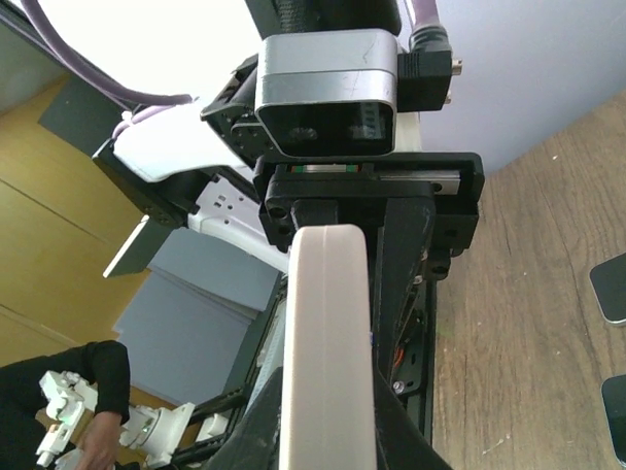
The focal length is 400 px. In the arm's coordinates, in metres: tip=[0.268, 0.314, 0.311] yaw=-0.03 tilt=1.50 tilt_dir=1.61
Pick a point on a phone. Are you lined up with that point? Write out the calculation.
Phone: at (625, 280)
Spot straight below the gripper: below the picture
Error right in the picture ≈ 0.088 m
Error up in the picture ≈ 0.238 m
Picture right, in the arm's axes = (cos(yaw), sin(yaw)) = (cos(-0.03), sin(-0.03)) = (1.000, -0.030)
Picture up, in the arm's axes = (-sin(yaw), cos(yaw)) = (0.030, 1.000)
Move = error right × picture right + error up × picture up = 0.088 × (1.000, -0.030) + 0.238 × (0.030, 1.000) = (0.095, 0.235) m
New position = tip + move = (0.268, 0.314) + (0.095, 0.235) = (0.363, 0.549) m
Length of the move = √(0.095² + 0.235²) = 0.253 m
Lined up (within 0.02 m)? 0.253 ≥ 0.02, so no
